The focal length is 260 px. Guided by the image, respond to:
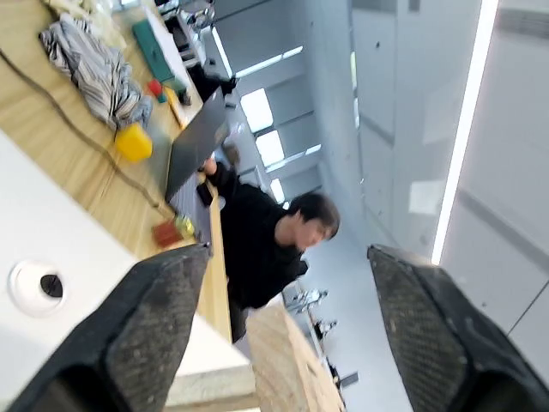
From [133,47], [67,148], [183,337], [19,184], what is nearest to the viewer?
[183,337]

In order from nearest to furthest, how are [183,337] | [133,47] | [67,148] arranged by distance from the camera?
[183,337], [67,148], [133,47]

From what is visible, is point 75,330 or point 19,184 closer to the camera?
point 75,330

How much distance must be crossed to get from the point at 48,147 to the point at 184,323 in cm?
43.6

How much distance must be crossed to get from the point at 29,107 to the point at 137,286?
46.6 cm

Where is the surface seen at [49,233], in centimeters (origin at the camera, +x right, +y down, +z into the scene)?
(-26.7, 0.9, 29.7)

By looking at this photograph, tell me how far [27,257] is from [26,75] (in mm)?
292

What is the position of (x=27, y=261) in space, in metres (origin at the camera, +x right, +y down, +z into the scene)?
(-0.259, 0.036, 0.261)

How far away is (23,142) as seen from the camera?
327 millimetres

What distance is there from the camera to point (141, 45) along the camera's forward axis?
0.909 meters

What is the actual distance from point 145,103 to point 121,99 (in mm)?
105

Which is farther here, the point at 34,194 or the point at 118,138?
the point at 118,138

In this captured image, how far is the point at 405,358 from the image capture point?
7.1 cm

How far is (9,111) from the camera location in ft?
1.052

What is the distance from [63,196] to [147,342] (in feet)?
1.241

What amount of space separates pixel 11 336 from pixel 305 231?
846 mm

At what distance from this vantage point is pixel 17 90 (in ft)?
1.125

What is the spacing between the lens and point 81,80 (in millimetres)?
477

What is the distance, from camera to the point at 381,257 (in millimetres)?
85

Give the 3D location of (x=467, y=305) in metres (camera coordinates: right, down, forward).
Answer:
(0.042, 0.018, 0.059)

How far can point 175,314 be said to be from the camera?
74mm

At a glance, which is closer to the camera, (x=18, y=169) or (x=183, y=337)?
(x=183, y=337)

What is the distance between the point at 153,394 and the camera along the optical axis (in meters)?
0.063
